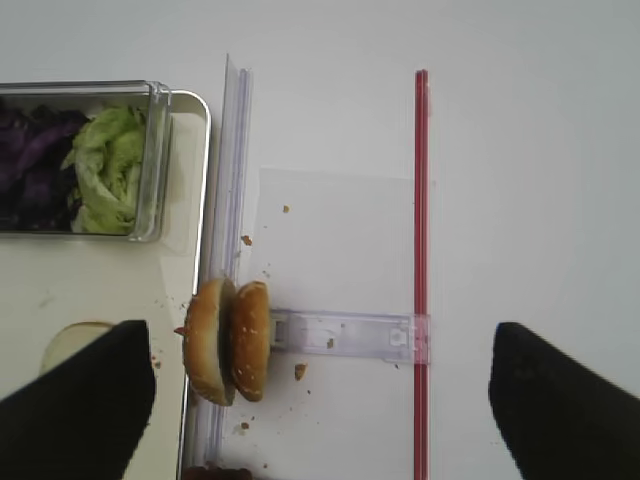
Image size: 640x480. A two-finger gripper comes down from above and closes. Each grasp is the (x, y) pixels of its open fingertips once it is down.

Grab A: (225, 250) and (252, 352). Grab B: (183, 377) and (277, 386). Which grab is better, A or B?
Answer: B

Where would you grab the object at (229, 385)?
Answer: [[179, 340], [289, 341]]

